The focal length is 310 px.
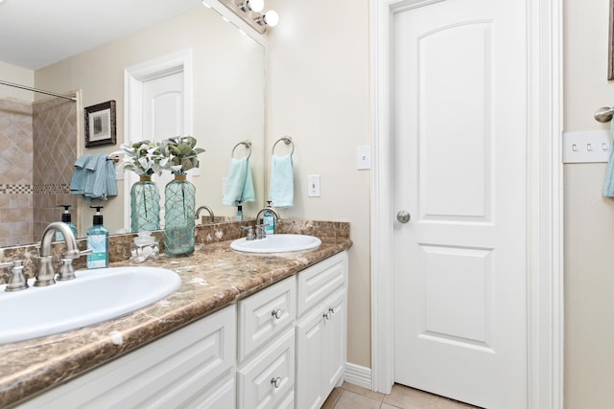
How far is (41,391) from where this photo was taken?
0.44 meters

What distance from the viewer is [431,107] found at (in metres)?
1.55

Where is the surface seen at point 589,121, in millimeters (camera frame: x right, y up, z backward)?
(1129, 333, -1229)

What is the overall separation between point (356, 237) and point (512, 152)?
2.70ft

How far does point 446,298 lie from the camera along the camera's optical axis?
154 cm

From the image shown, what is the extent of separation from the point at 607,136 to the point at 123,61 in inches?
73.8

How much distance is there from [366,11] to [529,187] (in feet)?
3.83

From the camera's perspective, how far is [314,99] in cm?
175

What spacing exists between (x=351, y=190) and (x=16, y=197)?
1322 mm

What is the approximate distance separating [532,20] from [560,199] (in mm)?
766

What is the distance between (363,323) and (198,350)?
1102 mm

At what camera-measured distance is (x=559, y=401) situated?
1.27 meters

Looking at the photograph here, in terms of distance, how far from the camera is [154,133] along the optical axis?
1286 mm

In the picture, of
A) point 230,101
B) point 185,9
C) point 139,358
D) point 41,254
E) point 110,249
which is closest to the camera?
point 139,358

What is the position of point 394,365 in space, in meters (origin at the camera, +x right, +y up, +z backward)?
(0.47, -0.86, -1.65)

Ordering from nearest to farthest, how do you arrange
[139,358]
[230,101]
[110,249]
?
[139,358], [110,249], [230,101]

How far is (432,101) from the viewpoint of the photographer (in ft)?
5.08

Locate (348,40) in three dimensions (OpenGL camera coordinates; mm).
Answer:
(224, 879, -1649)

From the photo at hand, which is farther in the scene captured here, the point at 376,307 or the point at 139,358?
the point at 376,307

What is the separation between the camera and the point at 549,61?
1267 mm

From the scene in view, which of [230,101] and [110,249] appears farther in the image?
[230,101]

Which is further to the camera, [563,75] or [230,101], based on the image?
[230,101]

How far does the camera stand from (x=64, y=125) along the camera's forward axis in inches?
38.9
